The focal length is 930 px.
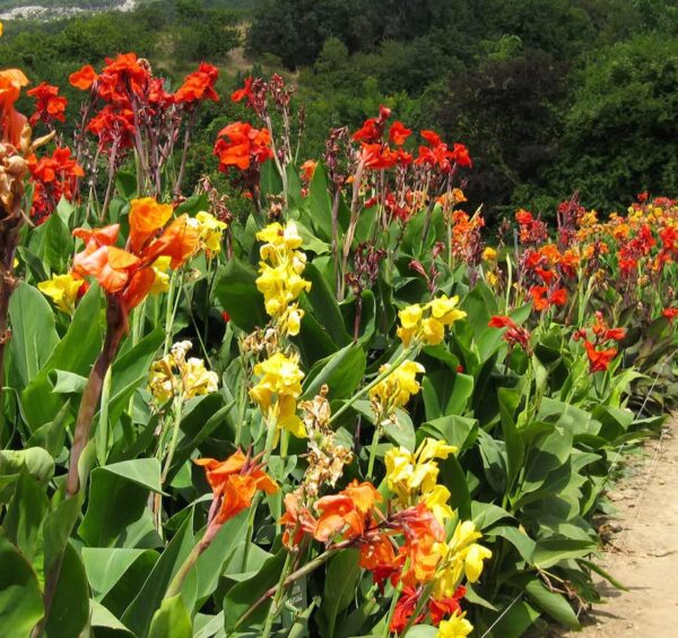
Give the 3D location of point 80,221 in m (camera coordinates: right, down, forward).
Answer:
(-0.89, -0.34, 3.22)

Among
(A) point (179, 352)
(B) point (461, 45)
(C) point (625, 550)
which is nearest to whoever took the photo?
(A) point (179, 352)

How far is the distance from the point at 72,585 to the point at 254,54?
60.7 metres

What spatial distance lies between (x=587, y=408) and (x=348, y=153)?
4.47 feet

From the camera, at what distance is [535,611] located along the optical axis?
8.55 ft

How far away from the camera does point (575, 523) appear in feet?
9.50

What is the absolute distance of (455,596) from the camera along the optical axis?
5.04 feet

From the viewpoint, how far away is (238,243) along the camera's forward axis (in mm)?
3359

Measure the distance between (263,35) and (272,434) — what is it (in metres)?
60.4

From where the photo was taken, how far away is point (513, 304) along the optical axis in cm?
418

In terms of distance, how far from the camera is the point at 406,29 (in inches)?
2367

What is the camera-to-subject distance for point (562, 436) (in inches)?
104

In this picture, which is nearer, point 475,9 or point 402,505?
point 402,505

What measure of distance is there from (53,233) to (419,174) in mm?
2043

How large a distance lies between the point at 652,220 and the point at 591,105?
38.8 feet

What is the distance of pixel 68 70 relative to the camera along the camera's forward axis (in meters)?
40.4

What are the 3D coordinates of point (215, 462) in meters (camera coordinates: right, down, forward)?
(-0.15, 0.18, 1.14)

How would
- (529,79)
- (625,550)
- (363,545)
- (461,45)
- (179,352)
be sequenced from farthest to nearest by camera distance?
(461,45)
(529,79)
(625,550)
(179,352)
(363,545)

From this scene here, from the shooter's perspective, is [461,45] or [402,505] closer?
[402,505]

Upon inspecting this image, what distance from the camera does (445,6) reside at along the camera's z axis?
59.2m

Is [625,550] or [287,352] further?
[625,550]

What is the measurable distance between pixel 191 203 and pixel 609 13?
167 ft

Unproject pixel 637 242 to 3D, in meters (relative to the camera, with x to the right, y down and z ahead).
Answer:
(1.62, -0.41, 5.04)
